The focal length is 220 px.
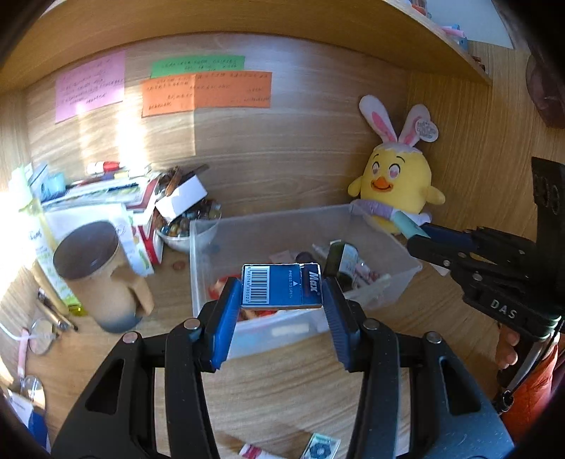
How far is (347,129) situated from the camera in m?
0.390

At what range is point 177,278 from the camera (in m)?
0.284

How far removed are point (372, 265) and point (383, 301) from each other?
3.26 inches

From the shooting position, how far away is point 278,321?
168mm

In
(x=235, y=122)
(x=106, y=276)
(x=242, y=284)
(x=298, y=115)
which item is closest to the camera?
(x=242, y=284)

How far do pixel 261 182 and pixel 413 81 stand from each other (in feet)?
1.363

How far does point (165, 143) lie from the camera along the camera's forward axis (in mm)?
293

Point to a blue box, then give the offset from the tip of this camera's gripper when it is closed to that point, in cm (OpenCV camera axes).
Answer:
(281, 288), offset (0.0, -0.1, -1.2)

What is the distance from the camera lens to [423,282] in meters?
0.302

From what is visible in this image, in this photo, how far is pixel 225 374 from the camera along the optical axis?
18.2cm

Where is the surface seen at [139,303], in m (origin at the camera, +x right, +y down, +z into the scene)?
(-0.168, 0.089, 0.203)

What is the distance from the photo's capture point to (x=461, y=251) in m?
0.118

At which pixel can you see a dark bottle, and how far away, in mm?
[344, 260], 267 mm

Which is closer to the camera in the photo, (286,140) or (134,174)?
(134,174)

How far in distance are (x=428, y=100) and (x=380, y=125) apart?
13.6cm

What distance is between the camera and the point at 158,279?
27.7cm

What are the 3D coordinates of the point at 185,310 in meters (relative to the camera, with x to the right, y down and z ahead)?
(-0.123, 0.104, 0.242)

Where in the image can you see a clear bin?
(374, 226)

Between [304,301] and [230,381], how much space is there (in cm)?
14.4

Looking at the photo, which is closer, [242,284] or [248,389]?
[242,284]

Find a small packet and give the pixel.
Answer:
[320,448]
